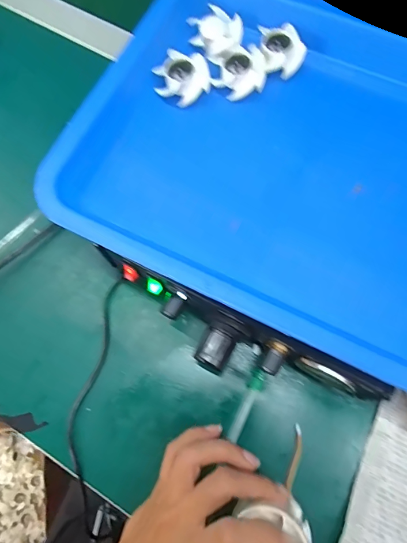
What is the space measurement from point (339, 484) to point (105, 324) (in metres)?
0.227

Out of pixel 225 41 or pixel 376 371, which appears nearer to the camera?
pixel 376 371

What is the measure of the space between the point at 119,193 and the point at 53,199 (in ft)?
0.162

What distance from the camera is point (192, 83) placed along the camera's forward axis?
0.311 meters

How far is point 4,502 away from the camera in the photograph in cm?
90.0

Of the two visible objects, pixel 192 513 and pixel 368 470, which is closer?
pixel 192 513

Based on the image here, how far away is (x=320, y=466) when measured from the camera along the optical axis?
0.311 meters

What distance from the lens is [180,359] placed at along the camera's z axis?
330 millimetres

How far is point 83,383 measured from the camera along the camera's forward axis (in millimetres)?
319

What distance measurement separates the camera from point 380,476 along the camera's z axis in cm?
29.4

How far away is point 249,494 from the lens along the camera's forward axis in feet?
0.814

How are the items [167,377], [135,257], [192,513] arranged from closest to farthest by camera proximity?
[192,513]
[135,257]
[167,377]

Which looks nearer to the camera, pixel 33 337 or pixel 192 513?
pixel 192 513

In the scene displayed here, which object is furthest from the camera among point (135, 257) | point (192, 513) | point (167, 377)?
point (167, 377)

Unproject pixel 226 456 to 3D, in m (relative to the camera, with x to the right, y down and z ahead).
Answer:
(0.016, 0.127, 0.264)

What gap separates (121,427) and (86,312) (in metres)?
0.102

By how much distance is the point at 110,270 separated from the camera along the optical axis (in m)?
0.345

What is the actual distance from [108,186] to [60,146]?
0.043 metres

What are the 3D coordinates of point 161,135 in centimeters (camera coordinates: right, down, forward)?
(-3.4, -11.0, 31.1)

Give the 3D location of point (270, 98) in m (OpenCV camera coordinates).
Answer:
(0.057, -0.146, 0.324)

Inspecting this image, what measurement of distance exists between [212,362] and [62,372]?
131 mm

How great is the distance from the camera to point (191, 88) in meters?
0.312

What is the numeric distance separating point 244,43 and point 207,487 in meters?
0.351
